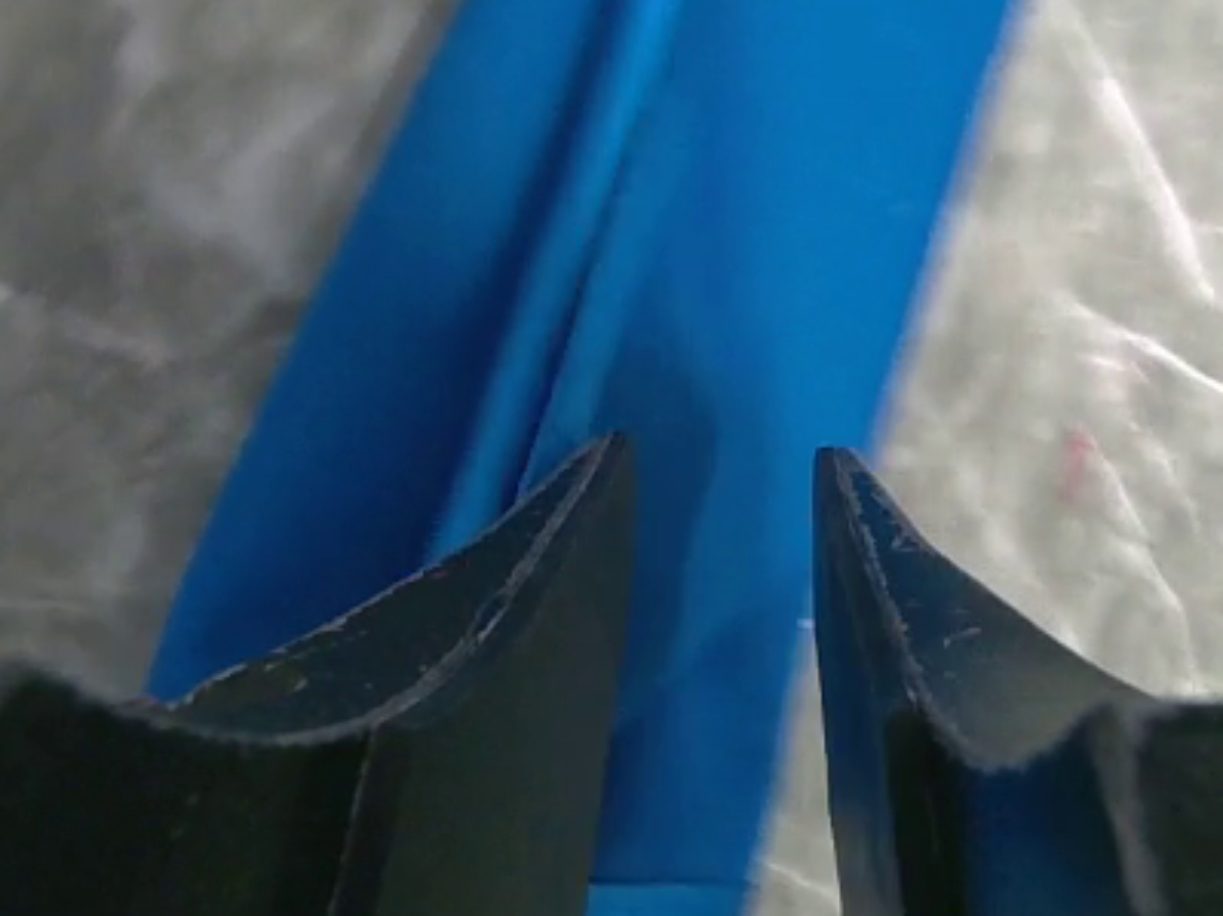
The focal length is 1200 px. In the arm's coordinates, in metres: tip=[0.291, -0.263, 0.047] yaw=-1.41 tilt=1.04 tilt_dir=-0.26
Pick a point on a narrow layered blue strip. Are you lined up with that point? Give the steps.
Narrow layered blue strip: at (645, 219)
Spot straight below the gripper: (596, 454)
Gap right in the image ~ 0.002 m
Gap up in the image ~ 0.034 m
Image right, in the arm's axes = (cos(yaw), sin(yaw)) = (cos(-1.41), sin(-1.41)) = (0.160, -0.987)
Image up, in the arm's axes = (-sin(yaw), cos(yaw)) = (0.987, 0.160)
Move = gap right * image right + gap up * image up = 0.002 * (0.160, -0.987) + 0.034 * (0.987, 0.160) = (0.034, 0.003) m
Target = tip + move = (0.291, -0.263) + (0.034, 0.003) = (0.325, -0.260) m
Distance to move = sqrt(0.034**2 + 0.003**2) = 0.034 m
Lined up (within 0.02 m)? 0.034 >= 0.02, so no
